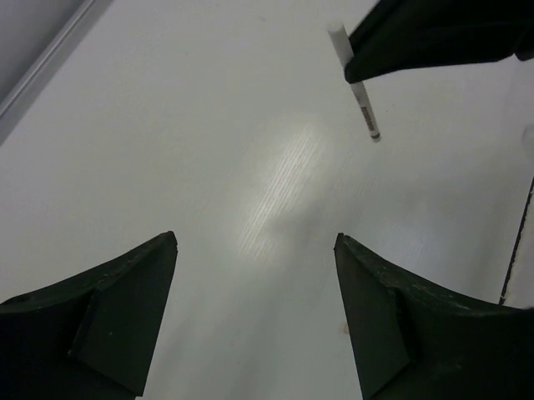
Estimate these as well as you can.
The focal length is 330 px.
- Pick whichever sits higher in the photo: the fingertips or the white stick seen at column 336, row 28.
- the white stick seen at column 336, row 28
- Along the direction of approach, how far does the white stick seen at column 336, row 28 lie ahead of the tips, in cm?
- 7.5cm
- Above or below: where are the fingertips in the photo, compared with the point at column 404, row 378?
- above
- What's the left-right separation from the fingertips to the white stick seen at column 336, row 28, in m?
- 0.038m to the right
